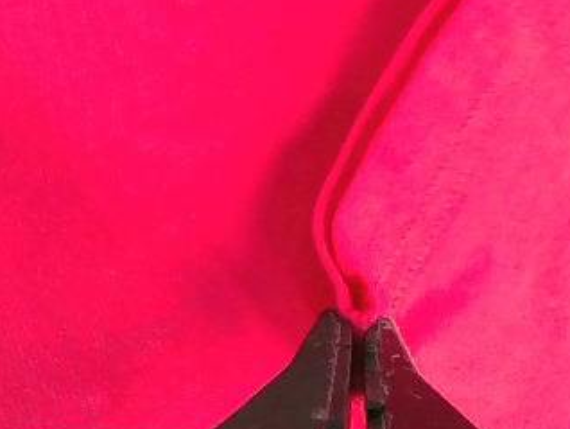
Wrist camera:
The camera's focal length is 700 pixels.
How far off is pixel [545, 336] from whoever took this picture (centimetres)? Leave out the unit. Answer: 20.2
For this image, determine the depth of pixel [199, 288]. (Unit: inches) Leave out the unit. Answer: 6.6
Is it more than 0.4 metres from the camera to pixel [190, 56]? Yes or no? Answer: no
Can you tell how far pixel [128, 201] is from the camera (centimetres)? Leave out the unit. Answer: 16.0
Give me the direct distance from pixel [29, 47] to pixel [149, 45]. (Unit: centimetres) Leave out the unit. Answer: 2.4
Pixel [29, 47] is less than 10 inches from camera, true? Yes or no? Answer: yes
